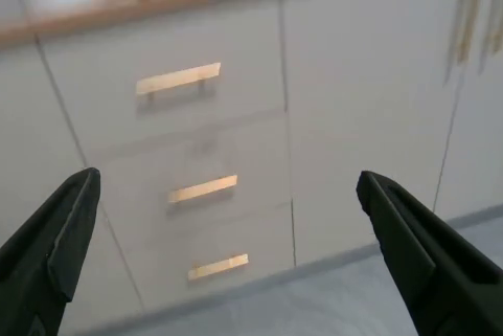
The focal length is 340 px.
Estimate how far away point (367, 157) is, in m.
0.787
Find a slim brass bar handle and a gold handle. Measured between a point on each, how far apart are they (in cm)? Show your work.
Slim brass bar handle: at (219, 184), depth: about 71.3 cm
Gold handle: at (153, 84), depth: about 59.3 cm
Gap across the image: about 20.9 cm
Depth gap = 71.3 - 59.3 = 12.0 cm
Total distance = sqrt(gap across the image^2 + depth gap^2) = sqrt(20.9^2 + 12.0^2) = 24.1 cm
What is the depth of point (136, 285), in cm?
78.8
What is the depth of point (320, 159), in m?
0.755
